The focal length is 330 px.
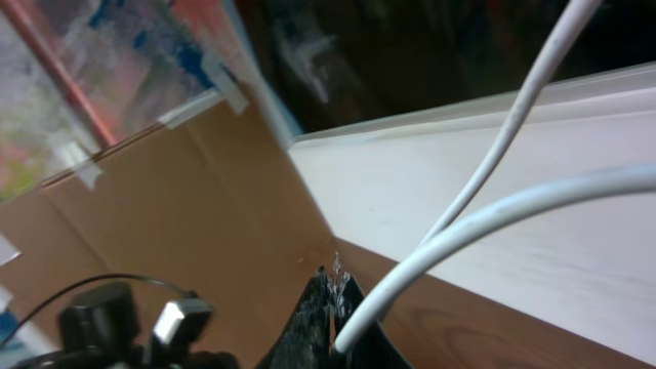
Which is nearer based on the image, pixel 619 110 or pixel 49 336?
pixel 619 110

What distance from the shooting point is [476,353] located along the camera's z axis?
1.808ft

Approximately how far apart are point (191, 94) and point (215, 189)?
28.8cm

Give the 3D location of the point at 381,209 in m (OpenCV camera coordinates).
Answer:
(0.137, 0.064, 0.802)

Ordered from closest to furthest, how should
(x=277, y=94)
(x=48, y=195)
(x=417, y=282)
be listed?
1. (x=417, y=282)
2. (x=48, y=195)
3. (x=277, y=94)

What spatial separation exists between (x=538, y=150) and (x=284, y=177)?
0.805 metres

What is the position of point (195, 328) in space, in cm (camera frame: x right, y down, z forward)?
(-13.8, 15.5, 35.2)

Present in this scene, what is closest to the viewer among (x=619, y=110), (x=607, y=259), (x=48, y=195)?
(x=619, y=110)

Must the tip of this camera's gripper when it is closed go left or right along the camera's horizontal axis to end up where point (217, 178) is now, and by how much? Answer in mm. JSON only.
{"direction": "left", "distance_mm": 324}

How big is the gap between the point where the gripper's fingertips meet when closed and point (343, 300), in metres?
0.016

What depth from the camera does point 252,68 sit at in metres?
1.051

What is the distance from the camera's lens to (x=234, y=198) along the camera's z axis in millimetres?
1031

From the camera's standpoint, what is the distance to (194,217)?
3.230 feet

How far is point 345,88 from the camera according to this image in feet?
2.539

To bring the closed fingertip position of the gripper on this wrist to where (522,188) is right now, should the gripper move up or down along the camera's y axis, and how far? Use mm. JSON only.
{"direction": "up", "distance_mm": 28}

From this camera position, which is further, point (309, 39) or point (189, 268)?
point (189, 268)

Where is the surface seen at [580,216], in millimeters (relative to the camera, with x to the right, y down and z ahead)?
(304, 40, 392)

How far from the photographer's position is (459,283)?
2.276ft

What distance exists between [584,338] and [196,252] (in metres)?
0.920

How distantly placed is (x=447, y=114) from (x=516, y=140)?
116 mm

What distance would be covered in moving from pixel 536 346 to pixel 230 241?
2.675 ft

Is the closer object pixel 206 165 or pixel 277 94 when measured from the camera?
pixel 206 165

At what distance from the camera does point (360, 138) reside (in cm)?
71.4

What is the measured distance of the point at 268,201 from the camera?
3.539 feet

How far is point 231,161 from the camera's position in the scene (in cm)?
102.4

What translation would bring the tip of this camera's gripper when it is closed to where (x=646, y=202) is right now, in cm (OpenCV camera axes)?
(32.1, -1.5, 23.4)

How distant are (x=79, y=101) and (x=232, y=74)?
41.3 cm
